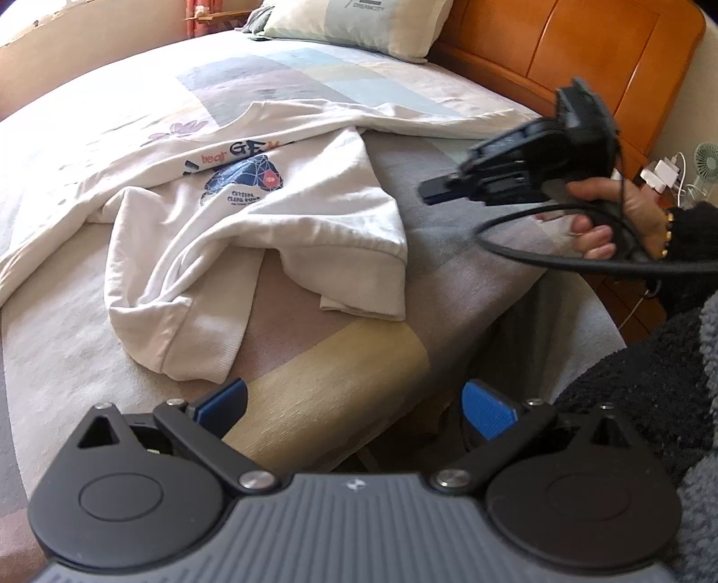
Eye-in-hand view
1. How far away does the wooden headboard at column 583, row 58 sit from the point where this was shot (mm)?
about 499 mm
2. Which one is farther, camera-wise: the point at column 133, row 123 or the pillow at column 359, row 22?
the pillow at column 359, row 22
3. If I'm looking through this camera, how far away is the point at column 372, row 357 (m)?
about 0.238 m
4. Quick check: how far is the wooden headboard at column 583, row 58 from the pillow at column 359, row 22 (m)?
about 0.630 m
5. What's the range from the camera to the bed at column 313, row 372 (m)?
about 0.224 m
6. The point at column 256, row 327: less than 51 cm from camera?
yep
